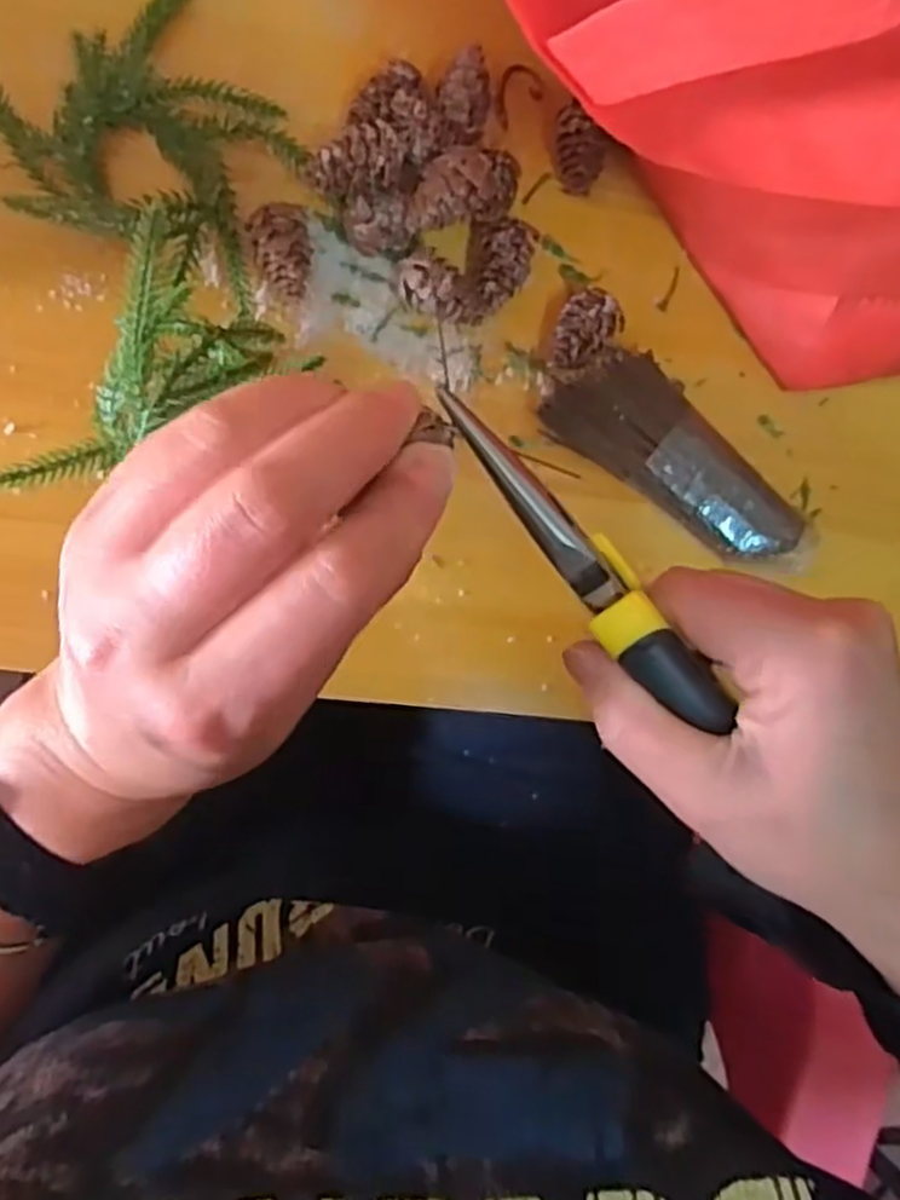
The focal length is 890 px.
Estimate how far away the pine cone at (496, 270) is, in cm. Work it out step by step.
Endpoints: (501, 218), (479, 324)
Real size: about 4.3 cm
Apparent size = sqrt((501 - 479)^2 + (324 - 218)^2) = 108 px
Distance from the camera = focal length * real size / apparent size = 890 * 4.3 / 108 = 35.4 cm
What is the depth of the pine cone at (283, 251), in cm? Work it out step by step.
Endpoints: (273, 203), (288, 301)
Real size: about 3.7 cm
Apparent size = sqrt((288 - 273)^2 + (301 - 203)^2) = 99 px
Distance from the camera = focal length * real size / apparent size = 890 * 3.7 / 99 = 33.3 cm
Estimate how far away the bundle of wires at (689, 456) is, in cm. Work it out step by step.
Endpoints: (561, 378), (800, 546)
Real size: about 12.1 cm
Apparent size = sqrt((800 - 561)^2 + (546 - 378)^2) = 292 px
Distance from the camera = focal length * real size / apparent size = 890 * 12.1 / 292 = 36.9 cm
